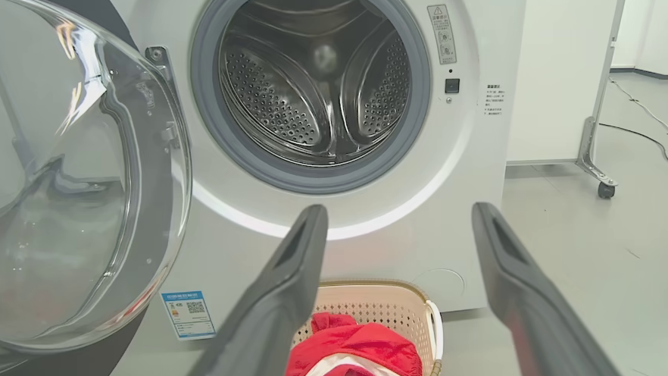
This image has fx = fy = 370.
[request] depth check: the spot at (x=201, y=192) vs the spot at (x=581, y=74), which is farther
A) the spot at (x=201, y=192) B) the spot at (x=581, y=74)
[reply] B
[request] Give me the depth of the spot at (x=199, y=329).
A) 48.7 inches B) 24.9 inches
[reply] B
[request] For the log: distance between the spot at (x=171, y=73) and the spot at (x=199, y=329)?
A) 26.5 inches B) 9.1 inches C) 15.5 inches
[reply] C
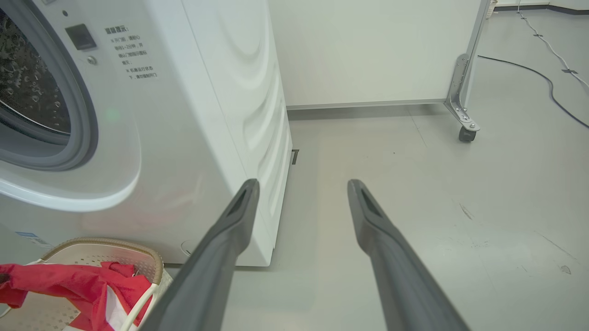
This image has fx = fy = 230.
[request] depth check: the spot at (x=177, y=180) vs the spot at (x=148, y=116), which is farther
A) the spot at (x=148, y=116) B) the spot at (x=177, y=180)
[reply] B
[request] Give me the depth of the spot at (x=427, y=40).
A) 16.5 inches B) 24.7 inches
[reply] B
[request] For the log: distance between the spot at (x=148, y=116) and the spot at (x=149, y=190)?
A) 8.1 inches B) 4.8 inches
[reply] B
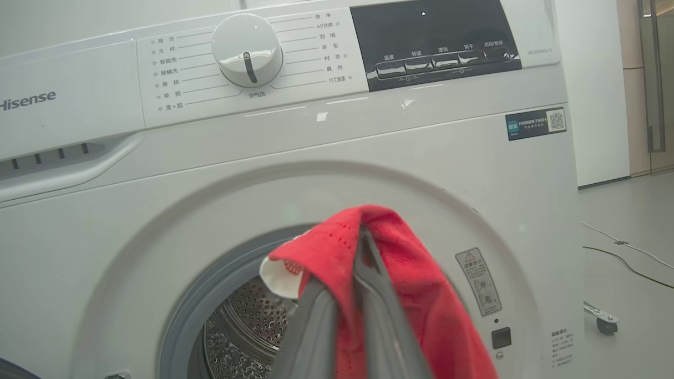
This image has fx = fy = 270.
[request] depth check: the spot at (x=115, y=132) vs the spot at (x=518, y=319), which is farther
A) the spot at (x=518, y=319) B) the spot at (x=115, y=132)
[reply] A
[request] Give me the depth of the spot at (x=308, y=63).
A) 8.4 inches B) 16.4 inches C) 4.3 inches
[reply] A
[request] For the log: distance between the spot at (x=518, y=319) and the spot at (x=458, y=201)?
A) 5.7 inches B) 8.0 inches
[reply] A
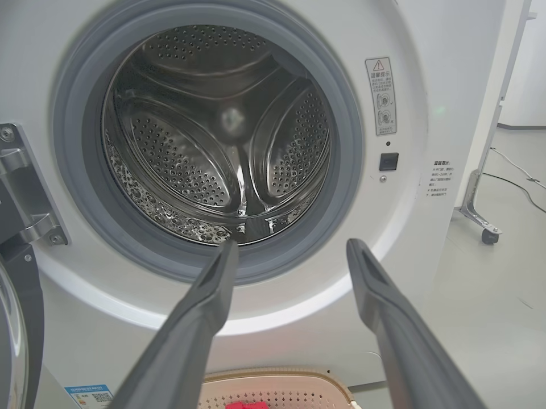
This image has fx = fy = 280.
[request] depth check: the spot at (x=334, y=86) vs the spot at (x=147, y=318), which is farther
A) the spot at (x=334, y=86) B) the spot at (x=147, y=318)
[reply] B
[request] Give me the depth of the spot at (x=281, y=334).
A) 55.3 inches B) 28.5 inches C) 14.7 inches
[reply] C
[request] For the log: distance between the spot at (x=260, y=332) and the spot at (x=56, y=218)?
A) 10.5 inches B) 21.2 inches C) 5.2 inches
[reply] A
